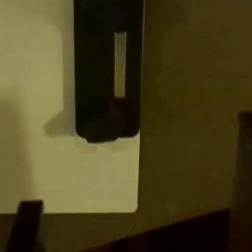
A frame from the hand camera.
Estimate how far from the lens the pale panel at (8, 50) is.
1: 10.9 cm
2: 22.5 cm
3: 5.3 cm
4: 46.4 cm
4

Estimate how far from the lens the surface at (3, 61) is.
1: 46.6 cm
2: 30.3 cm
1

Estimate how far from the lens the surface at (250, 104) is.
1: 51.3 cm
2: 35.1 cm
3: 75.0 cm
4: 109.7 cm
1

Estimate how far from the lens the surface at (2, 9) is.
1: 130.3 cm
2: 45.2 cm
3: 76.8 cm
2

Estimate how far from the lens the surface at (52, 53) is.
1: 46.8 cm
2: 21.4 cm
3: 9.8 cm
1

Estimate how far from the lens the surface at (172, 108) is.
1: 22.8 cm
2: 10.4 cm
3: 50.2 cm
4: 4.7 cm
3

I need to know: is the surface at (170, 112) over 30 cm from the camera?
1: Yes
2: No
1

